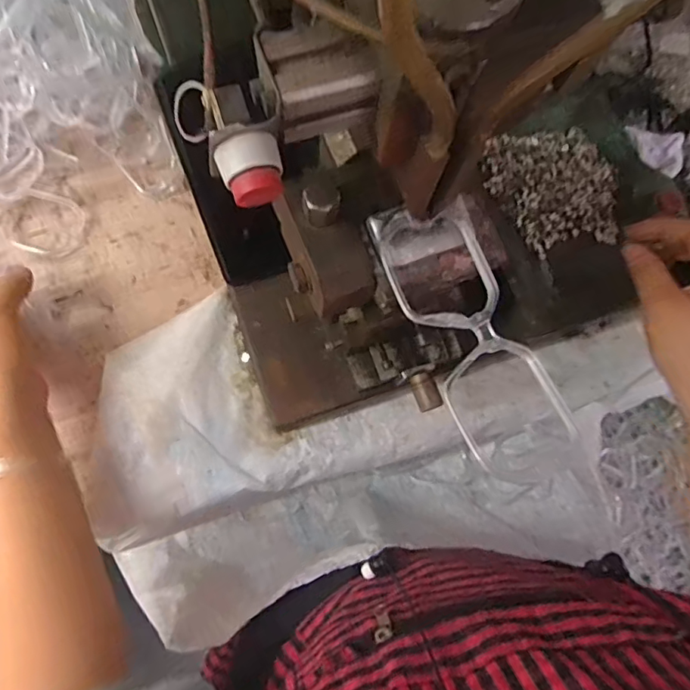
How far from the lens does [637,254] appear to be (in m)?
0.393

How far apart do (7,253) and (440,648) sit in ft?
1.632

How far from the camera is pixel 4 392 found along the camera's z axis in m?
0.370

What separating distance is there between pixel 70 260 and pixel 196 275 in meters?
0.125

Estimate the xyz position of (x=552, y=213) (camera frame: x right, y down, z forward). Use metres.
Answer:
(0.182, -0.115, 0.471)

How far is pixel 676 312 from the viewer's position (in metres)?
0.371

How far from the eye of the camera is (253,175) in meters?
0.196

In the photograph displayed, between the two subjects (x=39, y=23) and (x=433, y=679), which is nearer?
(x=433, y=679)

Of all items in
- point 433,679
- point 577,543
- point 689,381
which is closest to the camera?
point 433,679

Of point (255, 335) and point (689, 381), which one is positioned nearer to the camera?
point (689, 381)

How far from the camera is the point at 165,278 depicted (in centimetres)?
50.9

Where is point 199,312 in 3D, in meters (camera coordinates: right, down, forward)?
(-0.132, -0.030, 0.479)

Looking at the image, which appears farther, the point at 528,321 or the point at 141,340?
the point at 141,340

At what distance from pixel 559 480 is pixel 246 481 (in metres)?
0.347

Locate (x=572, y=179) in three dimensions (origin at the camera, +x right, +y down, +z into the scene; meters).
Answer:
(0.205, -0.150, 0.485)

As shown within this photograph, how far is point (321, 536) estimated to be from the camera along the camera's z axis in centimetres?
56.1

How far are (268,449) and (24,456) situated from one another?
18.4 centimetres

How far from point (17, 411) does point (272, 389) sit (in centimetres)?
18.4

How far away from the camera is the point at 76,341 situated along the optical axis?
486 mm

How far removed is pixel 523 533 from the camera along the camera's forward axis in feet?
1.818

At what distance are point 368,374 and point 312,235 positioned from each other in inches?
5.91

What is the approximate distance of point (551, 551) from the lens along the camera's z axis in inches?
21.28

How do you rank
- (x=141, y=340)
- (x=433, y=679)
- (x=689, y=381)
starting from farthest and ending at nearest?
(x=141, y=340) > (x=689, y=381) > (x=433, y=679)
